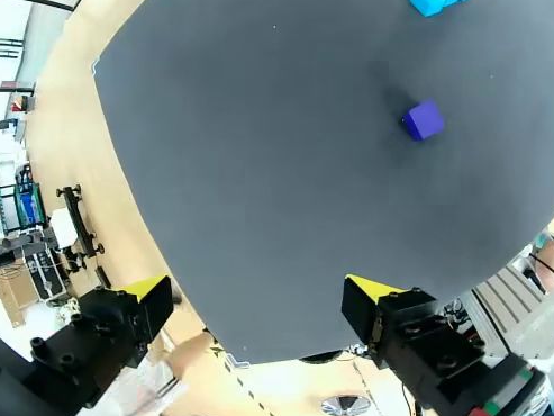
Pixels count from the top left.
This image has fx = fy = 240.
The spot at pixel (x=125, y=255) is farther from the camera than the spot at pixel (x=334, y=220) by 126.5 cm.
The spot at pixel (x=234, y=88) lies at roughly 25.8 cm from the camera.
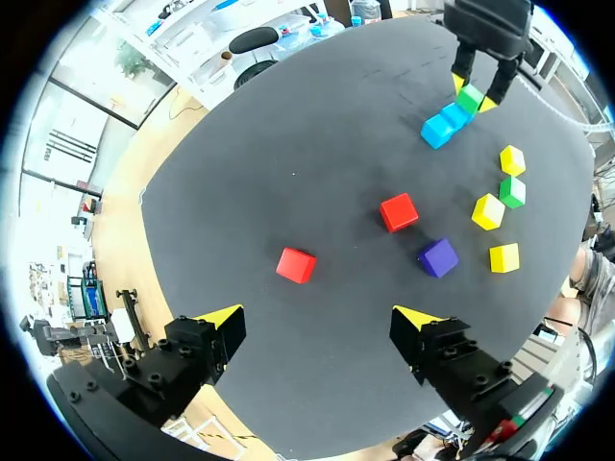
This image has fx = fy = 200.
The spot at pixel (x=170, y=233) is farther from the camera than the spot at pixel (x=348, y=145) by 5.8 cm.
The spot at pixel (x=180, y=117) lies at roughly 150.9 cm from the camera.
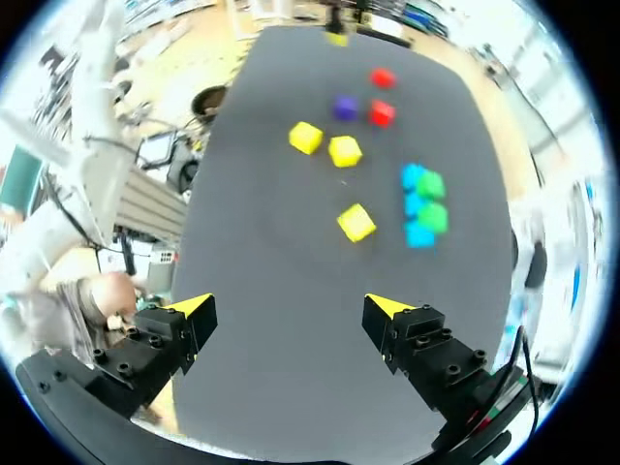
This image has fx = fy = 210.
The spot at pixel (x=464, y=215) is farther from the camera than the spot at pixel (x=381, y=313) by 19.1 cm.
The spot at pixel (x=166, y=172) lies at roughly 75.3 cm from the camera.
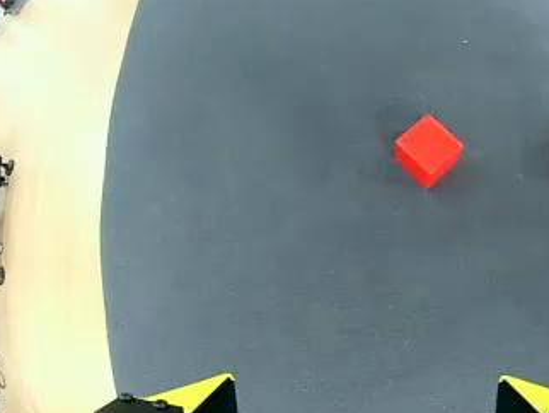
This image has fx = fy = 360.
The spot at pixel (x=288, y=354) lies at roughly 22.0 cm from the camera.
